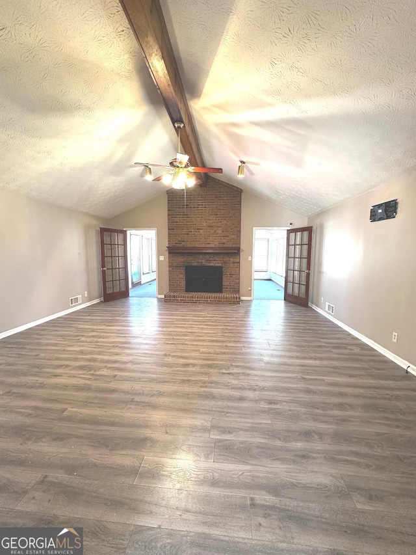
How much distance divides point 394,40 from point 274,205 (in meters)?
4.73

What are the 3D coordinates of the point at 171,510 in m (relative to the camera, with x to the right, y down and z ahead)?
(-0.19, 1.21, 1.15)

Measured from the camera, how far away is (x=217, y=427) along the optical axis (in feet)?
5.57

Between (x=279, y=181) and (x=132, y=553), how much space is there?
4.83 metres

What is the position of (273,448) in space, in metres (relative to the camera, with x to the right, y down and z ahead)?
(0.45, 1.18, 1.53)

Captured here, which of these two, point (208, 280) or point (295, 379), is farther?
point (208, 280)

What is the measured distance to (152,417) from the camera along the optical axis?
5.94 feet

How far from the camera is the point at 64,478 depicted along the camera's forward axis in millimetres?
1310

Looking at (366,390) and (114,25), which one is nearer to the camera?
(114,25)

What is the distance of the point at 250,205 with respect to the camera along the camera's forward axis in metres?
6.09

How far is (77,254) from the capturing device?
5.20 m

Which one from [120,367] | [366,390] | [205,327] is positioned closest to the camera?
[366,390]

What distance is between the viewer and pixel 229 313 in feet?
16.1

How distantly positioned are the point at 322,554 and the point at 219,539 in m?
0.46

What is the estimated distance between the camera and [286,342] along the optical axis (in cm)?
332

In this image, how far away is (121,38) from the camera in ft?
6.00

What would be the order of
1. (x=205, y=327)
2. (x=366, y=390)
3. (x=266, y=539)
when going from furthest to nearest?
(x=205, y=327) → (x=366, y=390) → (x=266, y=539)

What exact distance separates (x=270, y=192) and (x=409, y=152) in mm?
3082

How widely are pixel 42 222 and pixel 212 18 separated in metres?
4.22

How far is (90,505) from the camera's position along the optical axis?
116 cm

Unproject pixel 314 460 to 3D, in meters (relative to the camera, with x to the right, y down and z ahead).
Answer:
(0.70, 1.19, 1.43)

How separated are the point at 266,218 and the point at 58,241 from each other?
504 centimetres

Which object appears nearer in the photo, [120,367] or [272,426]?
[272,426]
